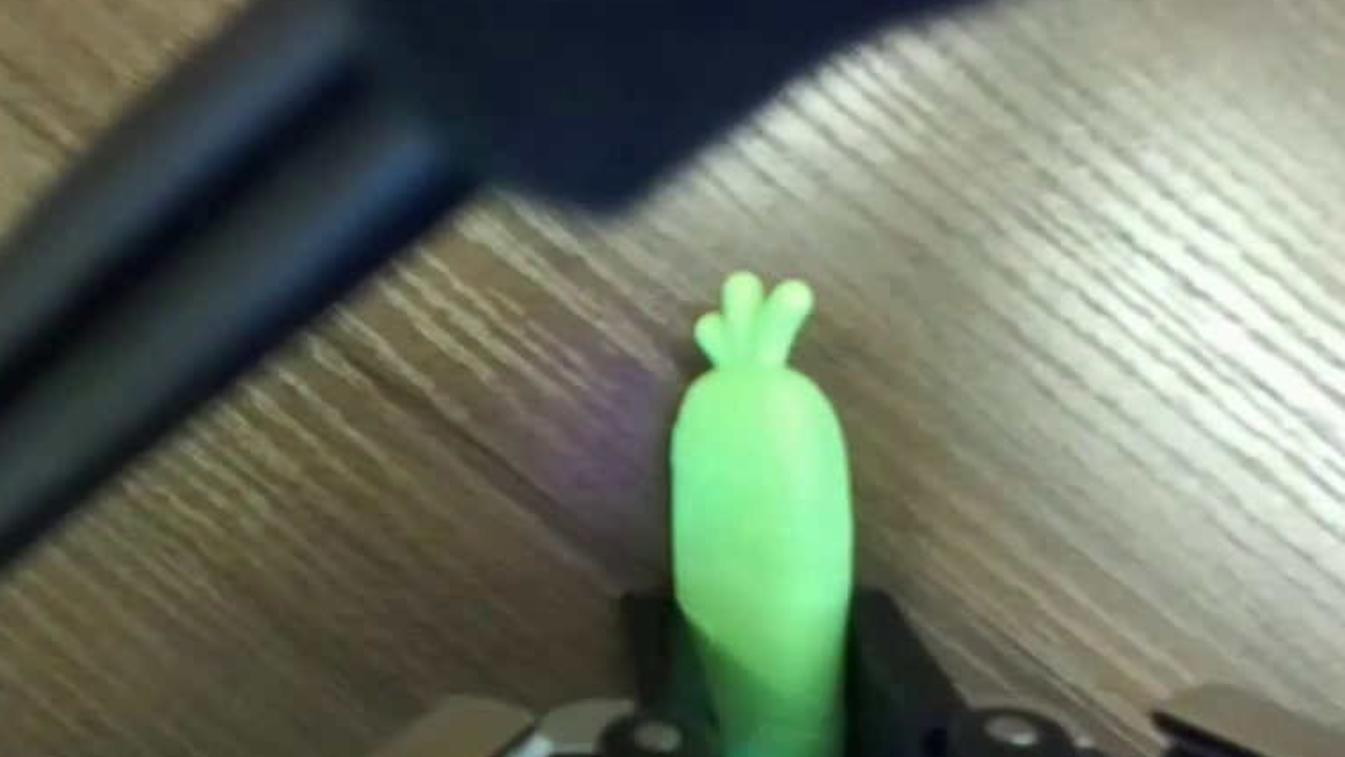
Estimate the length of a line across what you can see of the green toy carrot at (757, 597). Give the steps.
Actual size ~ 2.2 cm
Edge pixels: (672, 597), (853, 597)
Size in pixels = 853 - 672 = 181 px
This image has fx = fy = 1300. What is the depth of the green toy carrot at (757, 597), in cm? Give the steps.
Distance from the camera = focal length * actual size / size in pixels = 1300 * 2.2 / 181 = 15.8 cm
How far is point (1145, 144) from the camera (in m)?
0.166
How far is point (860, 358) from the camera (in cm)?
17.0
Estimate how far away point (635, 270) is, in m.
0.168
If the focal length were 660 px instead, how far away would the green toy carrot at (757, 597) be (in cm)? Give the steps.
Distance from the camera = focal length * actual size / size in pixels = 660 * 2.2 / 181 = 8.0 cm
